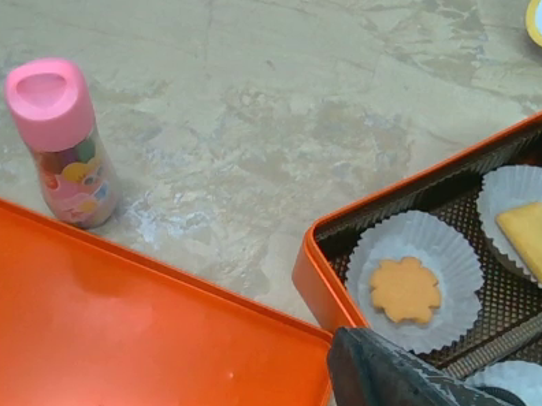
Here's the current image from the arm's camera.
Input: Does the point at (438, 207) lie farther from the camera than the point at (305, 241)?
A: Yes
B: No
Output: A
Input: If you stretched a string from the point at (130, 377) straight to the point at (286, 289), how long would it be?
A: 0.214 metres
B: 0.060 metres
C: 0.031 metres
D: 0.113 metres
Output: D
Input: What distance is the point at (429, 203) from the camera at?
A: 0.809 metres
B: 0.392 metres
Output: B
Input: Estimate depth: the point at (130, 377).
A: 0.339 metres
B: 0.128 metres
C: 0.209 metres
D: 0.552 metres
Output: A
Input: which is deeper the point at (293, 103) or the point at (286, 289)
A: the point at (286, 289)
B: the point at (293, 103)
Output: B
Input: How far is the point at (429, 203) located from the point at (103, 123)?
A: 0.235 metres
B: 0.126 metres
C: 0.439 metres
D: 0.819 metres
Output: A
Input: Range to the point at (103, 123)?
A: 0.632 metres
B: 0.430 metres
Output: B
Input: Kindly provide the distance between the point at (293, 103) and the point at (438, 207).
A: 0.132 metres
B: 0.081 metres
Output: A
